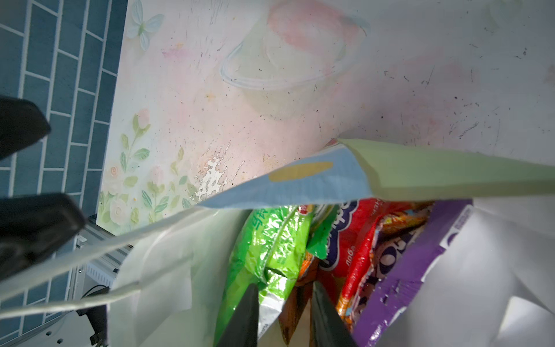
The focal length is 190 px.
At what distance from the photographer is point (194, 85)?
0.422 metres

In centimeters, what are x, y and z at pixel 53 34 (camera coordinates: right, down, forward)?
(-48.3, -28.8, 41.5)

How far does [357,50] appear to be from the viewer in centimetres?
31.6

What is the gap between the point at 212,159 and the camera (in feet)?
1.344

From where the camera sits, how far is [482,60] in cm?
26.6

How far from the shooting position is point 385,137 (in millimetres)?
304

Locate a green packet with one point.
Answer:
(264, 241)

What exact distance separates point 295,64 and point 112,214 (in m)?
0.571

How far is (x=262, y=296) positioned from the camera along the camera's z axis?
0.122 m

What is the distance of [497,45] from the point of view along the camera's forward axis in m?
0.260

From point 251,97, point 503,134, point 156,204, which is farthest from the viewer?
point 156,204

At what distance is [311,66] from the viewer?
0.340m

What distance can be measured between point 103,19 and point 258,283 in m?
0.700

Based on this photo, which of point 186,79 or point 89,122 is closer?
point 186,79

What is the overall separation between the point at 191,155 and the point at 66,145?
13.22 inches

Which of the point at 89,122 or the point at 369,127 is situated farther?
the point at 89,122

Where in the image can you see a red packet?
(360, 241)

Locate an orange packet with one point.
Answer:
(293, 303)

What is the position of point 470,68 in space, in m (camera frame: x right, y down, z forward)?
(0.264, -0.145, 0.270)

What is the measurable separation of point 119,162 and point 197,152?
0.250m

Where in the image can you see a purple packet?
(420, 255)
